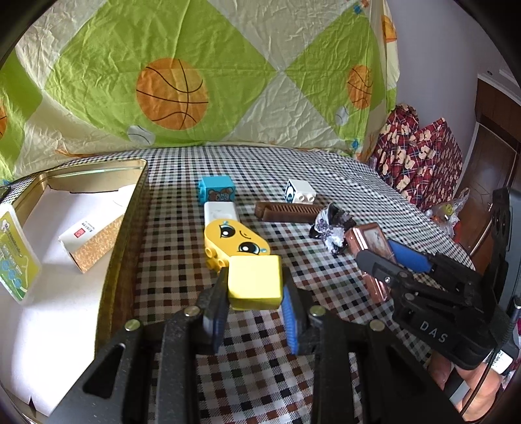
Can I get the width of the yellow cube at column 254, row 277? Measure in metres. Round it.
Best guess: 0.03 m.
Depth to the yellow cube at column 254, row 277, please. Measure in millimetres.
Approximately 100 mm.
